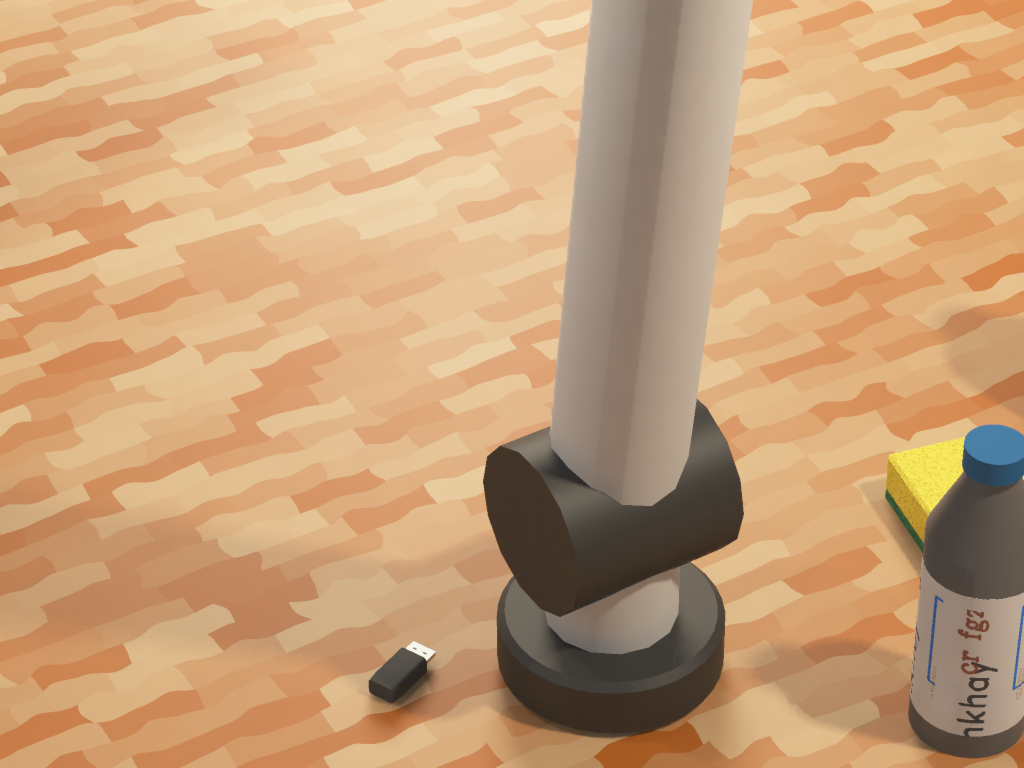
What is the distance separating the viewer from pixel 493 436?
1.776 metres

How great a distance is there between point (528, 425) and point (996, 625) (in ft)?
1.170

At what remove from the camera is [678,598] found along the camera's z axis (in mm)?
1601

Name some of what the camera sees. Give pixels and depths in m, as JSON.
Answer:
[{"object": "plug", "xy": [400, 672], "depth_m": 1.611}]

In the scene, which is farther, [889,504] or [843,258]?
[843,258]

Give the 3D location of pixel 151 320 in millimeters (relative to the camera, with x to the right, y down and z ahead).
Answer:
(-211, -37, 1864)

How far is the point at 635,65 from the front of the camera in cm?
133.8

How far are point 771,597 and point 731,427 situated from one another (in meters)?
0.143

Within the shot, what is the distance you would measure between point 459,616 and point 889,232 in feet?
1.399

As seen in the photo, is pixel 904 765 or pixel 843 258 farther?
pixel 843 258

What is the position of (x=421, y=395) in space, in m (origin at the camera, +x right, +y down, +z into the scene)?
(-0.051, 0.007, 1.806)

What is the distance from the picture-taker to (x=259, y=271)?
1901 millimetres

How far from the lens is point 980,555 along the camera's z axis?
4.914 ft

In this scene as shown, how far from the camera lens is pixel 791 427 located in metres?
1.780

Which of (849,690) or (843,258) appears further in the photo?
(843,258)

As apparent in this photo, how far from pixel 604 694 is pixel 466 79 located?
61.2 cm

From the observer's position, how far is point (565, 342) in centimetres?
147.6

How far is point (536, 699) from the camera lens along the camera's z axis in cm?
159.0
